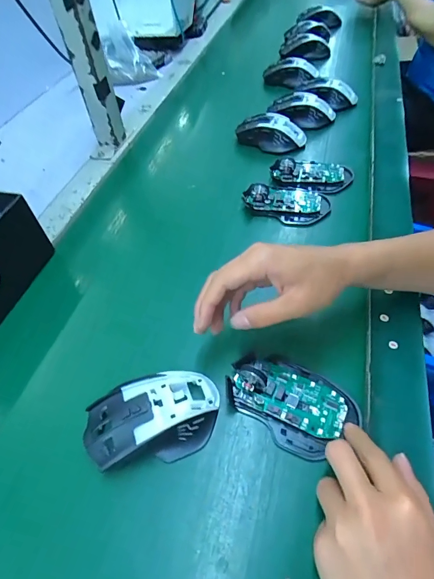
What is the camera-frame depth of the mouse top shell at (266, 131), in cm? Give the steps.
Edges: (239, 124), (304, 147)
Physical size across the view ≈ 11.4 cm
Size in the image = √((304 − 239)² + (147 − 124)²) = 69 px
Focal length ≈ 360 px
Depth = focal length × physical size / size in the image = 360 × 11.4 / 69 = 59.5 cm
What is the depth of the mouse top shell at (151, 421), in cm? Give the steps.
Edges: (85, 427), (218, 410)
Physical size across the view ≈ 11.5 cm
Size in the image = √((218 − 85)² + (427 − 410)²) = 134 px
Depth = focal length × physical size / size in the image = 360 × 11.5 / 134 = 30.9 cm
